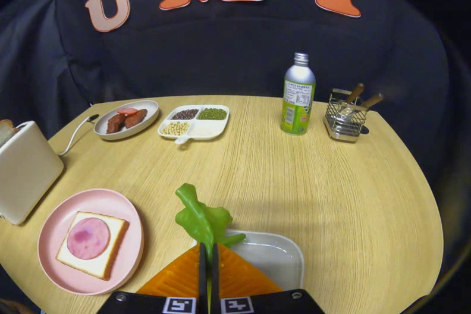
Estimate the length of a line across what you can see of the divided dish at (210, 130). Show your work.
Actual size ~ 17.1 cm
Edge pixels: (158, 129), (228, 117)
Apparent size = sqrt((228 - 158)**2 + (129 - 117)**2) = 71 px
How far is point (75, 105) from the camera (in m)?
0.925
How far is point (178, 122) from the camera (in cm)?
45.6
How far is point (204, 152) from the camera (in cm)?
38.4
